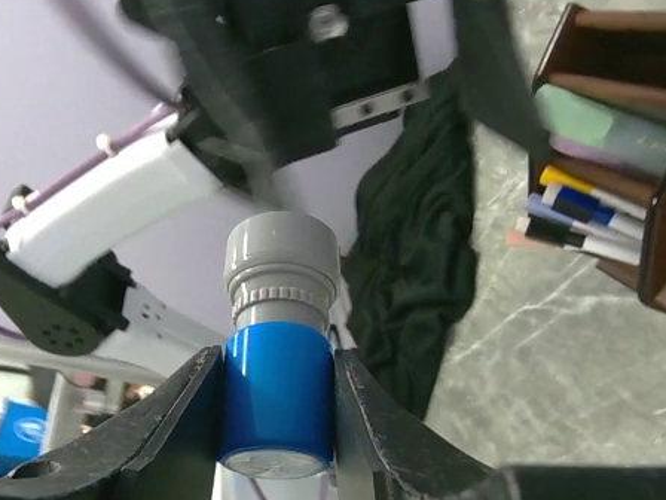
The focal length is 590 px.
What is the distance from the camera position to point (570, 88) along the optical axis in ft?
1.09

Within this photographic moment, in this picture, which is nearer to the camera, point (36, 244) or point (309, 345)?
point (309, 345)

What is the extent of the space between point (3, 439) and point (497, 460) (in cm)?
259.5

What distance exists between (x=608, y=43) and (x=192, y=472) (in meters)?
0.36

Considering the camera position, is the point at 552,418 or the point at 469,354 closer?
the point at 552,418

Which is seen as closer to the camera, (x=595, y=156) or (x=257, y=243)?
(x=257, y=243)

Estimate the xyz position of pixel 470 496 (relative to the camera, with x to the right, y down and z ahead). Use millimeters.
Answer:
(8, 14, 32)

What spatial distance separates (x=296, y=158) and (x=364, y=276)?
500 mm

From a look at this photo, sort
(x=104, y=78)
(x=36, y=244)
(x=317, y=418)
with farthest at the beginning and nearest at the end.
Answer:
(x=104, y=78) → (x=36, y=244) → (x=317, y=418)

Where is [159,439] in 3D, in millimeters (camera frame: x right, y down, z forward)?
(-26, 28, 84)

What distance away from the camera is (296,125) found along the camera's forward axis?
0.871 ft

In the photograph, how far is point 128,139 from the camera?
1.330 feet

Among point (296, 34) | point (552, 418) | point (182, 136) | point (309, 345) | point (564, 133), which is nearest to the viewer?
point (309, 345)

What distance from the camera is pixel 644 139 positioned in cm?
31.9

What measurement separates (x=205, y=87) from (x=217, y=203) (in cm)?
63.5

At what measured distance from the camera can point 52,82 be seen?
71.4cm

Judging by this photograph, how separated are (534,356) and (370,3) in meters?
0.34

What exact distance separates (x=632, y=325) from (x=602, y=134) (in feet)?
0.51

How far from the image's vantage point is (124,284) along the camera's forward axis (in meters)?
0.53

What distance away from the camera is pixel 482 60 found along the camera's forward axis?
9.15 inches

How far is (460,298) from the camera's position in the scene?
58.2 cm

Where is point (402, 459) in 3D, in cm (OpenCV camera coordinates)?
(1.0, 2.9, 8.0)

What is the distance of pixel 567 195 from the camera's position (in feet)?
1.17
